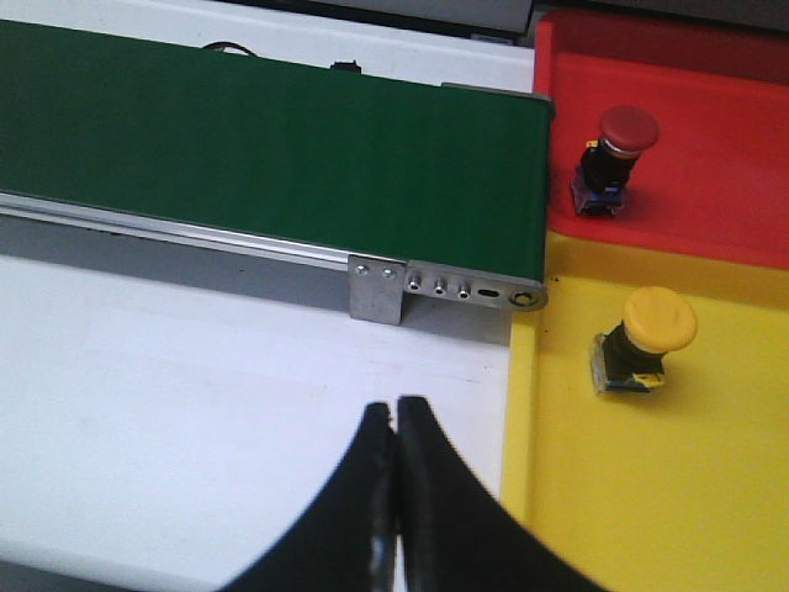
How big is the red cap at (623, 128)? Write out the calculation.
True size ≈ 3.6 cm
Opposite edges: (600, 128), (658, 128)
Size in the image = 658 − 600 = 58 px
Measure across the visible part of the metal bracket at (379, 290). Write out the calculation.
True size ≈ 3.2 cm
Opposite edges: (350, 288), (402, 292)
Size in the image = √((402 − 350)² + (292 − 288)²) = 52 px
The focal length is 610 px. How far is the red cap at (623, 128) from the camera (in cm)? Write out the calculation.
Distance = focal length × true size / size in the image = 610 × 3.6 / 58 = 37.9 cm
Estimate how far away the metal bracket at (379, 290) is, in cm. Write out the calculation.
Distance = focal length × true size / size in the image = 610 × 3.2 / 52 = 37.5 cm
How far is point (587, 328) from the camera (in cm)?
39.9
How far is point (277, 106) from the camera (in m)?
0.40
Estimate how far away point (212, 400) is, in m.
0.37
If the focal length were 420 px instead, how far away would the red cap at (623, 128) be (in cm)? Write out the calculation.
Distance = focal length × true size / size in the image = 420 × 3.6 / 58 = 26.1 cm
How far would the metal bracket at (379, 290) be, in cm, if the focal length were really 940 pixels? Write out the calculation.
Distance = focal length × true size / size in the image = 940 × 3.2 / 52 = 57.8 cm
